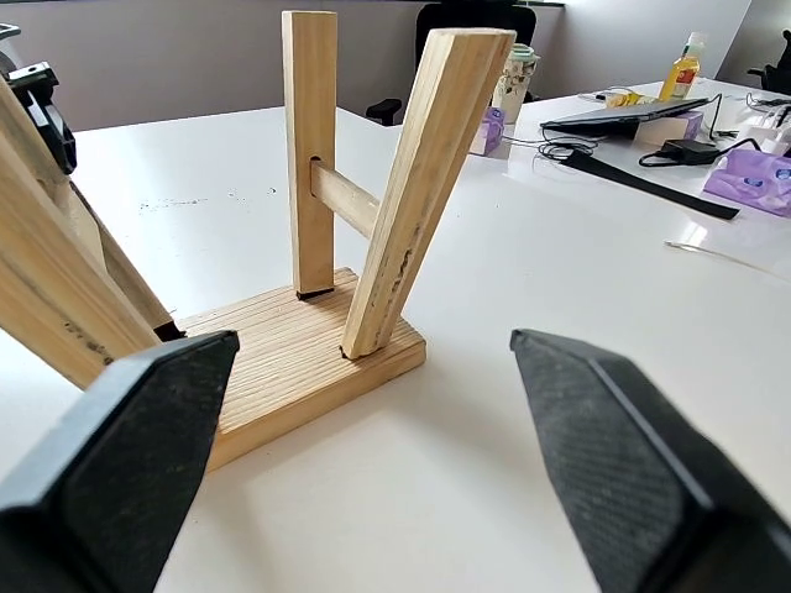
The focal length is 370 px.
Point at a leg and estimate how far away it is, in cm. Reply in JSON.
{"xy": [462, 61], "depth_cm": 14.8}
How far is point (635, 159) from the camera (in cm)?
70.4
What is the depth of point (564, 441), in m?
0.08
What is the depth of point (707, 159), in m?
0.70
